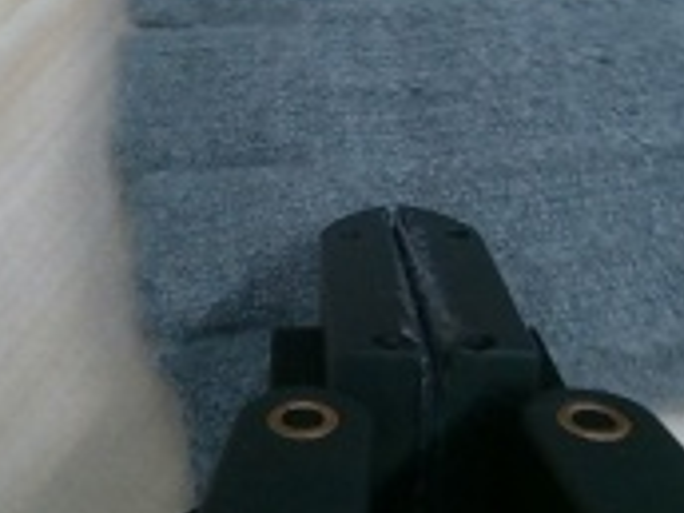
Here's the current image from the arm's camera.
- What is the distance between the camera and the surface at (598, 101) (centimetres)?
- 10.6 centimetres, roughly.
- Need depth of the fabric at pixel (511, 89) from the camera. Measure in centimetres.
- Its depth is about 10.8 centimetres.
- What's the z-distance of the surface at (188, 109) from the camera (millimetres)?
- The depth is 114 millimetres.
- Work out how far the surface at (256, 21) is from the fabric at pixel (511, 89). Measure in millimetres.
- Roughly 37 millimetres.
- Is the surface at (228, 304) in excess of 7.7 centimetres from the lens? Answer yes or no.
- yes
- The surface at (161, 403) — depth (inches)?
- Close to 4.6 inches.
